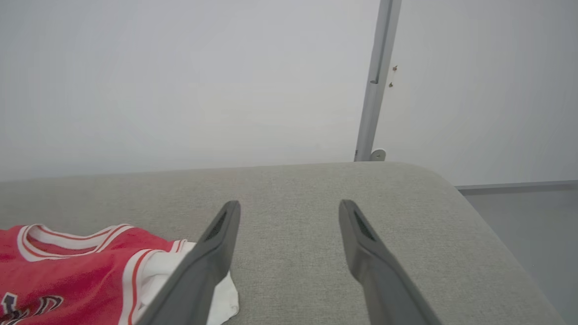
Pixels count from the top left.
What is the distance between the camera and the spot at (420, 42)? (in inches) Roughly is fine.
approx. 23 inches
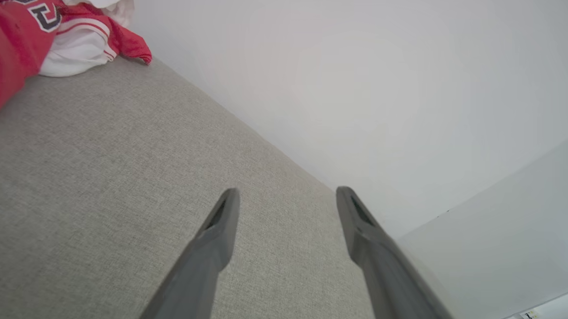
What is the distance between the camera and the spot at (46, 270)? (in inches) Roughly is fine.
approx. 5 inches
